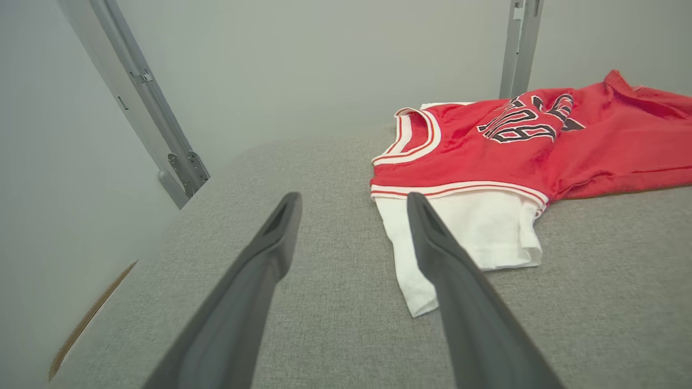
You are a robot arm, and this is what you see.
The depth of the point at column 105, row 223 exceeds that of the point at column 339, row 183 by 24.4 cm.
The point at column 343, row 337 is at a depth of 18.5 cm.
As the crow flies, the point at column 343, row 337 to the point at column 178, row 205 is 80.3 cm.
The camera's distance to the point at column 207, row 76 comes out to 73.6 cm.
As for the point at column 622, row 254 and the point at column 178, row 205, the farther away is the point at column 178, row 205.
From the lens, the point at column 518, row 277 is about 19.1 cm away.
